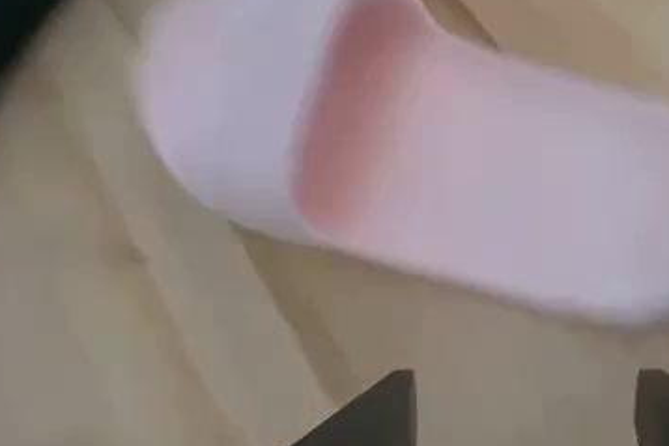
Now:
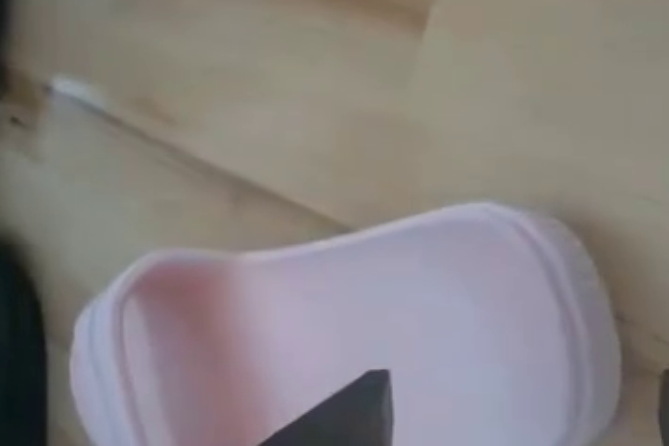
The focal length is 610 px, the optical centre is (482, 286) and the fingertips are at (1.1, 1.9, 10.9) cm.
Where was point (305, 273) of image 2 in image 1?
[490, 78]
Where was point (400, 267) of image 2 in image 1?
[585, 121]
